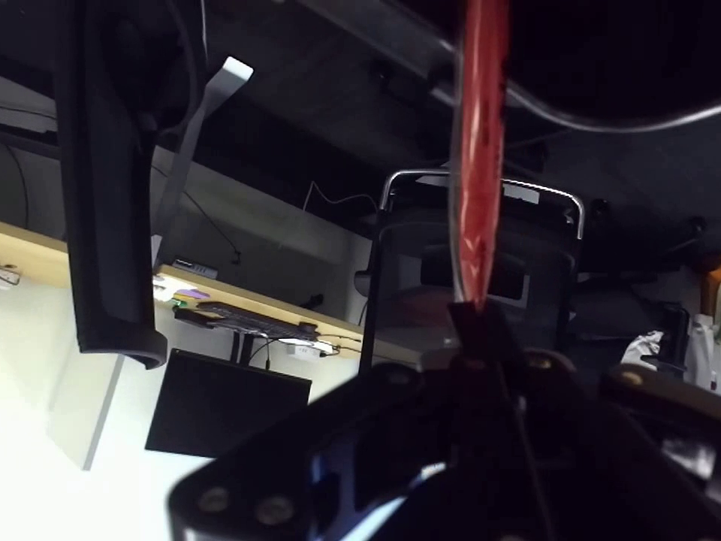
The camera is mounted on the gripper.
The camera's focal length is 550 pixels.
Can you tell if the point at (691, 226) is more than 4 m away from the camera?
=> No.
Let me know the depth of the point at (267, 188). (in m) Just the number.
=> 2.73
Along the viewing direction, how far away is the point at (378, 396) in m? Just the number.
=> 0.11
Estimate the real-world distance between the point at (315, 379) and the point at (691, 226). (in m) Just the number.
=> 1.78
